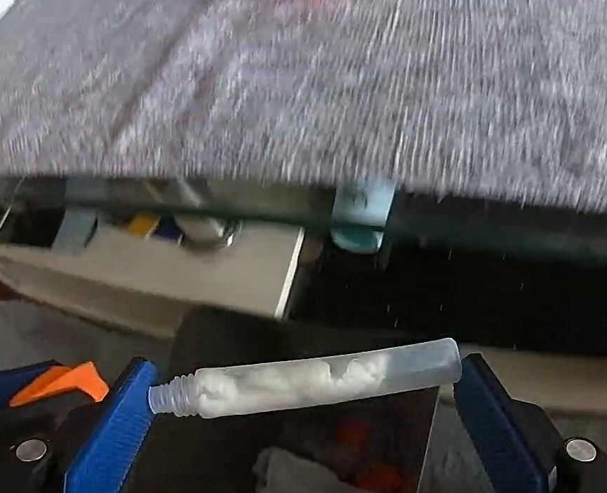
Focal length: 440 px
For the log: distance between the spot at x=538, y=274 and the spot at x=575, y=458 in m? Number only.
0.249

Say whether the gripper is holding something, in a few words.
Yes, it is.

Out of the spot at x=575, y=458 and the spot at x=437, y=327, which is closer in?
spot at x=575, y=458

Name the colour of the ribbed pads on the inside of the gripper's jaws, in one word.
Blue

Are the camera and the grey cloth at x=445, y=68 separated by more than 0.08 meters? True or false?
true

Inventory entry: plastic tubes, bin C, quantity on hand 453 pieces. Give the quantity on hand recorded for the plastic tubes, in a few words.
453 pieces

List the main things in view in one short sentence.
A translucent tube with white contents between two gripper jaws, a grey cloth over a glass-edged table, a pale shelf with assorted items, and an orange object at the left.

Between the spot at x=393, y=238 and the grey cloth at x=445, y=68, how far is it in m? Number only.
0.078

